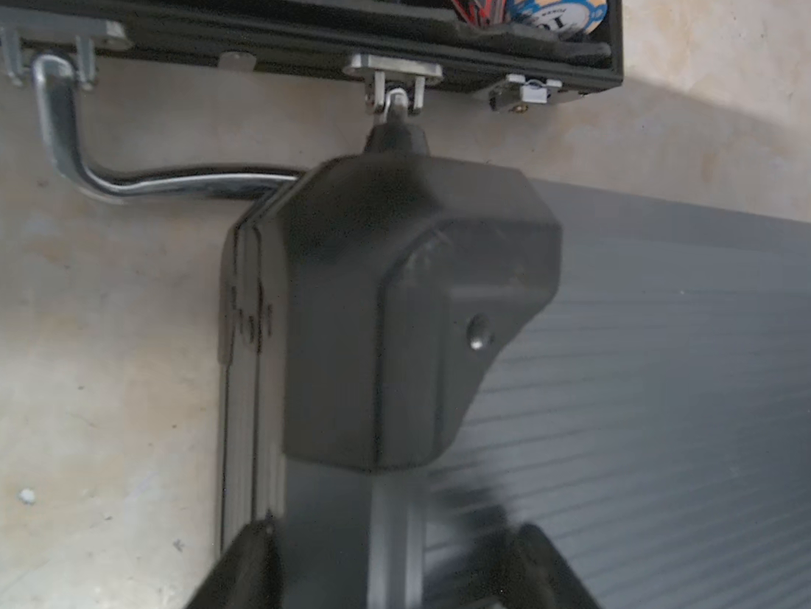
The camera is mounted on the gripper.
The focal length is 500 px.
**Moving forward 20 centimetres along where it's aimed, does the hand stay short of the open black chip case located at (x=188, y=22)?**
No

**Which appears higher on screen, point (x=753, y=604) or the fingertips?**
The fingertips

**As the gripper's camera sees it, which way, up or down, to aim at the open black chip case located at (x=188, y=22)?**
up

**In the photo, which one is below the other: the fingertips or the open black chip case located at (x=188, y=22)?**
The fingertips

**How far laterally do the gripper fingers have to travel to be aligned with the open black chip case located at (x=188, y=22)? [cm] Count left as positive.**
4.5

